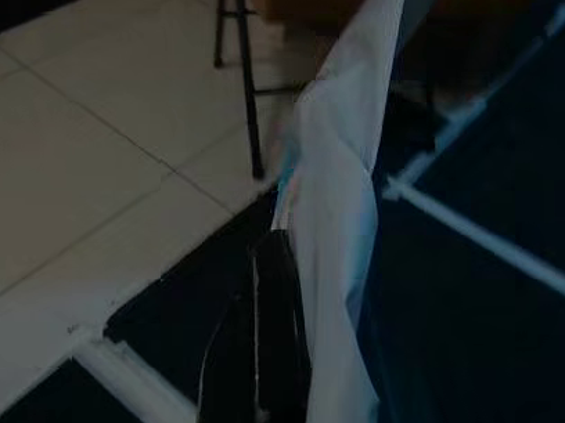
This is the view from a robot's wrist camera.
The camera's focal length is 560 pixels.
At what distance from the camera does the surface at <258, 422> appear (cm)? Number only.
6.7
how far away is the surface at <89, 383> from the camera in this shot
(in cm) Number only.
88.7
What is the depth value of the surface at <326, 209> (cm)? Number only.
7.9
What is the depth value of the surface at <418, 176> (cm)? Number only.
124.0
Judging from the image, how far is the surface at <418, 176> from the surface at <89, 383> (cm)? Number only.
77.5
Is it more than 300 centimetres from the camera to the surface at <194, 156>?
nope
